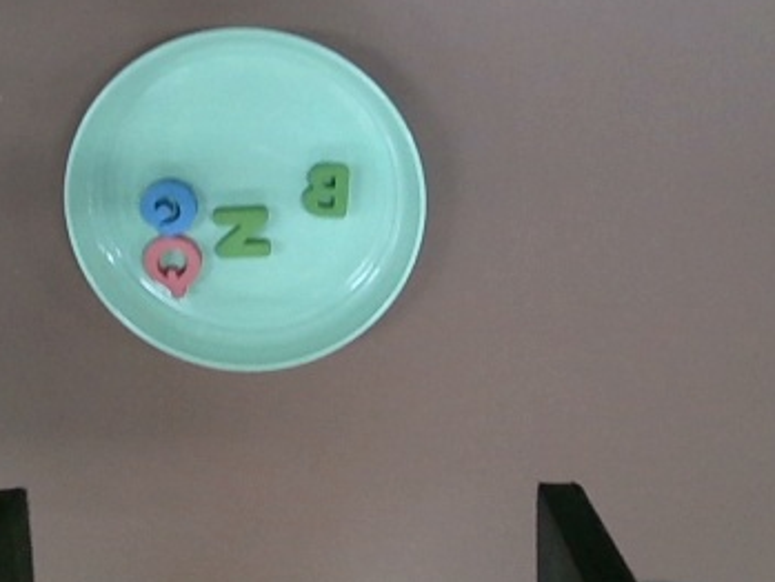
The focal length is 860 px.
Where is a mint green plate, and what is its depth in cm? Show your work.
Position in the image: (249, 116)
Edge pixels: (65, 199), (425, 199)
Apparent size = 425 - 65 = 360 px
Physical size ~ 19.7 cm
Distance from the camera = focal length * physical size / apparent size = 860 * 19.7 / 360 = 47.1 cm
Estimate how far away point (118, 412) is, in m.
0.537
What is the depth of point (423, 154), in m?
0.489
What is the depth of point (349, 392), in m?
0.535
